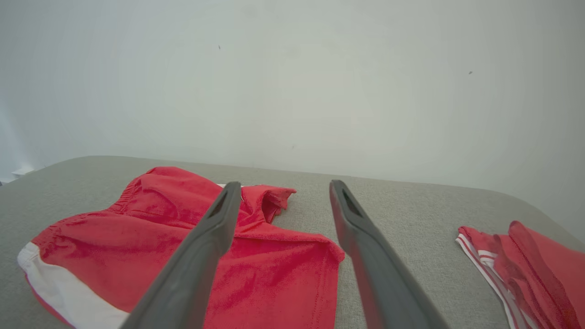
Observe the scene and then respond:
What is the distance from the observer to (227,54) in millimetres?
550

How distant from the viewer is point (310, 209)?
12.91 inches

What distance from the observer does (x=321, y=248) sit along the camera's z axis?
0.758 feet

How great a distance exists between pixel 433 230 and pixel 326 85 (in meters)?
0.398

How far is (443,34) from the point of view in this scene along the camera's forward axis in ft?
1.480

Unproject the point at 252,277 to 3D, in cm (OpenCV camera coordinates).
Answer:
(-3.8, 9.2, 21.3)

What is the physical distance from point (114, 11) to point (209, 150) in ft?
1.393

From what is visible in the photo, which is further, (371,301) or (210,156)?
(210,156)

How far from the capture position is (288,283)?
0.214 m

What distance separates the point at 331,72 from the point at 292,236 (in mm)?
438

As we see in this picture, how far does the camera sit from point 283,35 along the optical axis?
1.669ft

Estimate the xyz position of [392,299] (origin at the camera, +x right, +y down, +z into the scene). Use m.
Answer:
(0.027, 0.032, 0.059)

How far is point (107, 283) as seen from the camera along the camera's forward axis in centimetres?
20.5

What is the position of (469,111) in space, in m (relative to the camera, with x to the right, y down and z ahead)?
(0.407, -0.159, 0.501)

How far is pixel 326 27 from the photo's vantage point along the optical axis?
0.486 metres

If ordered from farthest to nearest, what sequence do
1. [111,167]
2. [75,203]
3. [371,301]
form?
[111,167], [75,203], [371,301]

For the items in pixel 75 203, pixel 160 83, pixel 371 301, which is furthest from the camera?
pixel 160 83

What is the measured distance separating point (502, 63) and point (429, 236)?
0.448 m

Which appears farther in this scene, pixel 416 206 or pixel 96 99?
pixel 96 99

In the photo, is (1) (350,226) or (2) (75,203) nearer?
(1) (350,226)

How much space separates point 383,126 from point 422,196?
23.4 centimetres

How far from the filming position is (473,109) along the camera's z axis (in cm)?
49.8

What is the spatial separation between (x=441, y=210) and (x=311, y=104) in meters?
0.375
